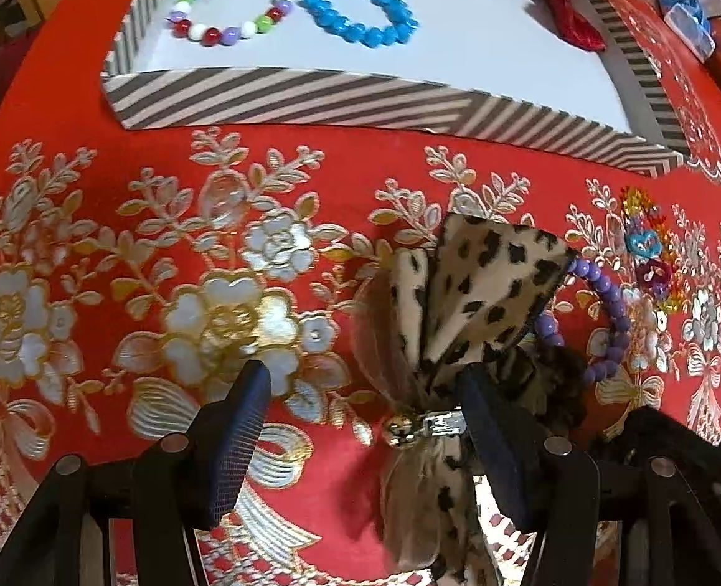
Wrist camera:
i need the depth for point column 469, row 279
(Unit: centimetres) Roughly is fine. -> Approx. 12 cm.
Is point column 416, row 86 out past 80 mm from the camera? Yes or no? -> Yes.
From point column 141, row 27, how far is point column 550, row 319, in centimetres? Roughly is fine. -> Approx. 23 cm.
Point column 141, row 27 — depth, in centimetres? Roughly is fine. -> Approx. 12 cm.
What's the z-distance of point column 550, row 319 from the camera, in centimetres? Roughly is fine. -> Approx. 16 cm.
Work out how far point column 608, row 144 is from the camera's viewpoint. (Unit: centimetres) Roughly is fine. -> Approx. 16 cm.
